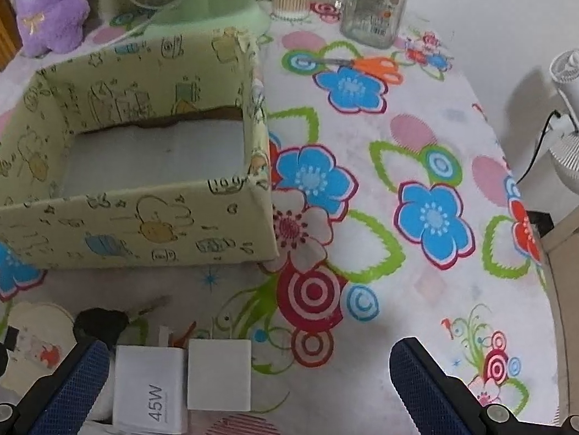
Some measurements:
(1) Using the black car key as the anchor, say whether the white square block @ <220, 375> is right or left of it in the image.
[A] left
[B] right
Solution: B
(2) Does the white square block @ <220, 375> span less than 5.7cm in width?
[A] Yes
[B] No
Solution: A
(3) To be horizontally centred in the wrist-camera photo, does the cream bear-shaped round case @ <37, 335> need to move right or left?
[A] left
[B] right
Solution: B
